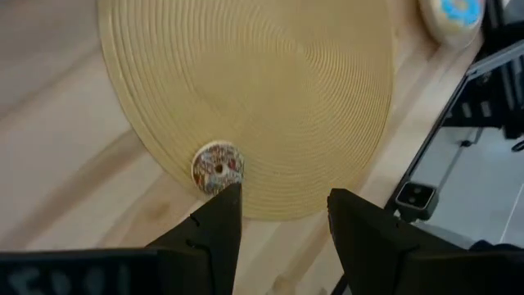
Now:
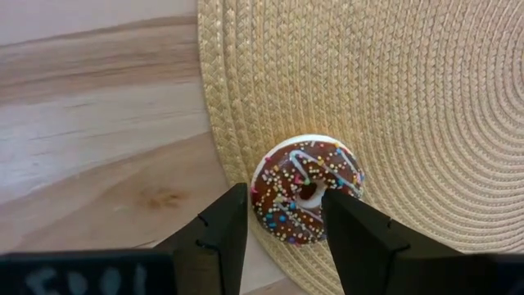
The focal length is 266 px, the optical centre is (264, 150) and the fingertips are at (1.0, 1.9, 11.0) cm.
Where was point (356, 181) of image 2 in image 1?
[235, 155]
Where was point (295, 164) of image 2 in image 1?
[205, 160]
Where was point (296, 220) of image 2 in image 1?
[220, 185]
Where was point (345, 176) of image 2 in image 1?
[230, 155]
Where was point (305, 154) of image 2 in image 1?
[207, 154]
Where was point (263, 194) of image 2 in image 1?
[200, 182]
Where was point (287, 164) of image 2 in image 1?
[202, 162]
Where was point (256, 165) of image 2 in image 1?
[190, 170]
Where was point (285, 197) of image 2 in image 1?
[208, 175]
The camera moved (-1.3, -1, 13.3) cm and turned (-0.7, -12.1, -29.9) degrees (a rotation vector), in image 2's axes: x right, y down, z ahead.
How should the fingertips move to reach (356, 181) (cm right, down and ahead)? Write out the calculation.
In image 1: (235, 155)
Lens distortion: small
With the camera's turn undone = (235, 155) rotated by (0.7, 12.1, 29.9) degrees = (291, 151)
Disparity in x = 291 - 356 = -65 px
Pixels from centre = 291 - 264 = 27 px
Depth = (focal length · move right - pixels from centre · move ahead) / disparity = (266 · (-1.3) - 27 · 13.3) / (-65) = (-345.8 - 359.1) / (-65) = -704.9 / (-65) = 10.8 cm
Right of the camera = (x - centre x) · depth / focal length = (356 - 264) · 10.8 / 266 = 3.7 cm
Down from the camera = (y - centre y) · depth / focal length = (181 - 150) · 10.8 / 266 = 1.3 cm
From the fingertips = (right, down, depth) - fingertips = (3.7, 1.3, 10.8) - (1.0, 1.9, 11.0) = (2.7, -0.6, -0.2) cm
Between the fingers? maybe
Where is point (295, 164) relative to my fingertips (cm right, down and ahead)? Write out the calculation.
In image 1: (205, 160)
Lens distortion: small
With the camera's turn undone = (205, 160) rotated by (0.7, 12.1, 29.9) degrees = (263, 141)
Disparity in x = 263 - 295 = -32 px
Pixels from centre = 263 - 264 = -1 px
Depth = (focal length · move right - pixels from centre · move ahead) / disparity = (266 · (-1.3) - (-1) · 13.3) / (-32) = (-345.8 - (-13.3)) / (-32) = -332.5 / (-32) = 10.4 cm
Right of the camera = (x - centre x) · depth / focal length = (295 - 264) · 10.4 / 266 = 1.2 cm
Down from the camera = (y - centre y) · depth / focal length = (164 - 150) · 10.4 / 266 = 0.5 cm
From the fingertips = (right, down, depth) - fingertips = (1.2, 0.5, 10.4) - (1.0, 1.9, 11.0) = (0.2, -1.4, -0.6) cm
Between the fingers? maybe
